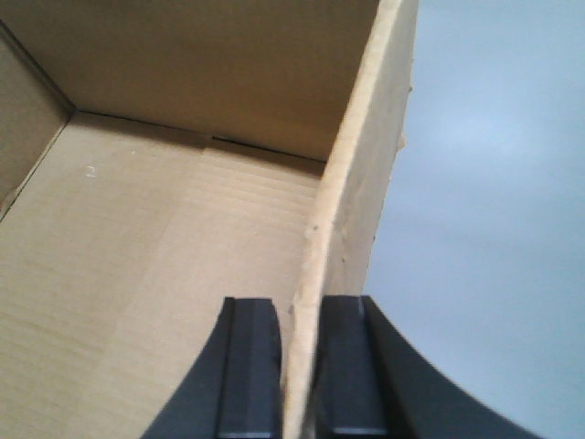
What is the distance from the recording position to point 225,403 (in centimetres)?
7.5

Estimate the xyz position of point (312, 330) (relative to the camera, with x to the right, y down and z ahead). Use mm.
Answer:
(4, 26, 94)

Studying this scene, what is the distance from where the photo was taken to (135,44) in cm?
30.0

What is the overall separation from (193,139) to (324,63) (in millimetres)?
150

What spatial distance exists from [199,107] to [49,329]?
184 mm

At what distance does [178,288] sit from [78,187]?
128 mm

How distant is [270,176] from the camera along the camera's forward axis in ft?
1.125

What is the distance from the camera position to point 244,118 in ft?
1.078

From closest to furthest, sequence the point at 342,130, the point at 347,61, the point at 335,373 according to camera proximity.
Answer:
the point at 335,373
the point at 342,130
the point at 347,61

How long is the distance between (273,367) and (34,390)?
271 mm

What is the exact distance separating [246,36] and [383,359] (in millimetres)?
222

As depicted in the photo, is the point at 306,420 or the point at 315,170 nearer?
the point at 306,420

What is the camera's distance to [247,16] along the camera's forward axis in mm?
245

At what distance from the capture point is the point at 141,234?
0.332m

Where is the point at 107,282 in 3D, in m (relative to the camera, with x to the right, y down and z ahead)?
(-0.128, 0.054, 0.317)

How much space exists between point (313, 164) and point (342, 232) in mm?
230

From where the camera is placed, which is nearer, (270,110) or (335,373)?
(335,373)

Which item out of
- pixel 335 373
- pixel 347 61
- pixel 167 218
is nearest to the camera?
pixel 335 373

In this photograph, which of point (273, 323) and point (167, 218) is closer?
point (273, 323)

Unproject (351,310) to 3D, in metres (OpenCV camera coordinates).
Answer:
(0.013, 0.023, 0.099)

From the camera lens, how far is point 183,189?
0.345 m

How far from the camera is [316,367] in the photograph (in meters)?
0.091

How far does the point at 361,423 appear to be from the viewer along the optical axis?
7.3 centimetres
